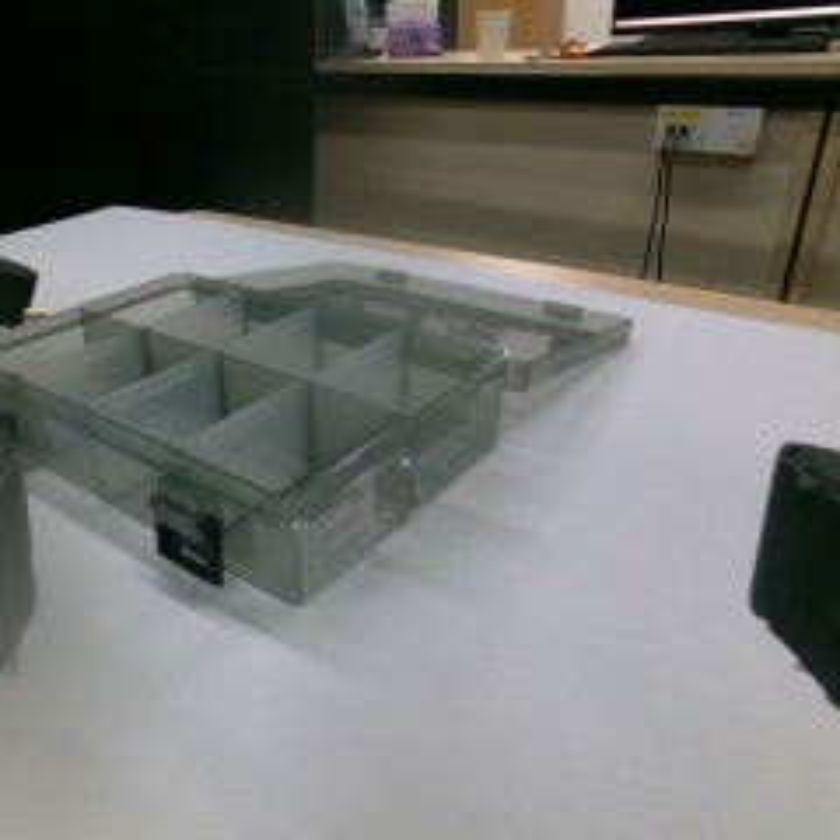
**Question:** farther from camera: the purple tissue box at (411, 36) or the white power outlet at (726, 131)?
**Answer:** The purple tissue box is further away.

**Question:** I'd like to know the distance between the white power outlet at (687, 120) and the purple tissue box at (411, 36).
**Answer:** They're about 75.5 cm apart.

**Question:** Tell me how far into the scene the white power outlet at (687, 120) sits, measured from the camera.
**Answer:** Around 134.2 cm.

